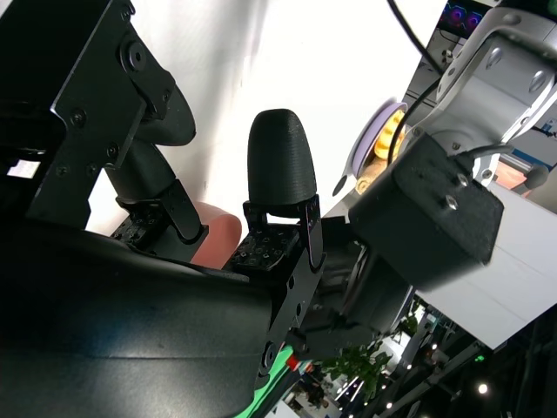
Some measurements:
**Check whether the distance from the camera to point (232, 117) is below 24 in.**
Yes

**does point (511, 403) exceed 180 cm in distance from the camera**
Yes

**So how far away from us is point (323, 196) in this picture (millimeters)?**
Approximately 736 mm.

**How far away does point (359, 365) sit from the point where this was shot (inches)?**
It's about 164.0 in away.

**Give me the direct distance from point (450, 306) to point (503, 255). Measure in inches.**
Around 21.5 in, point to point.

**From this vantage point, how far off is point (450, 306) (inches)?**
Looks like 95.3 in.

